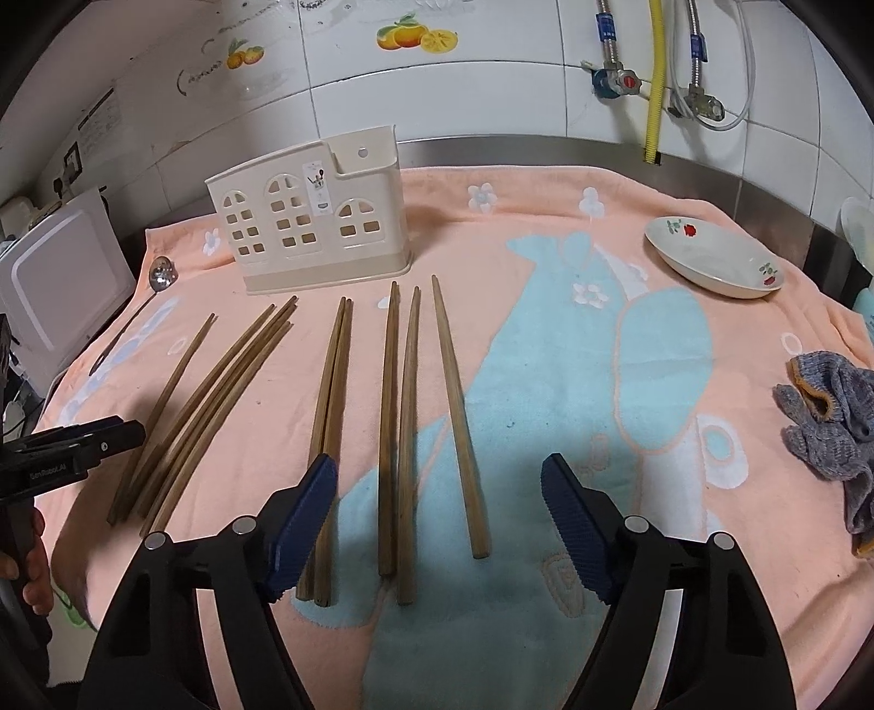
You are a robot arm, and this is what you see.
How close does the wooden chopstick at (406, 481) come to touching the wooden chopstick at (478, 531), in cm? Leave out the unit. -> 0.9
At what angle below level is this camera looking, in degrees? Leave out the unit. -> 41
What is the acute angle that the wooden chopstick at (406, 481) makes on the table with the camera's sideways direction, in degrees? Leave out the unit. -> 90
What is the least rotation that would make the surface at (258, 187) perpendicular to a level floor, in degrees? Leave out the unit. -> 2
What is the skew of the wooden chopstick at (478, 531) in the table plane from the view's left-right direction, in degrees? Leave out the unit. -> 85
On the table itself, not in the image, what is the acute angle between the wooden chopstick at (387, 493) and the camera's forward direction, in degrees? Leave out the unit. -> 2
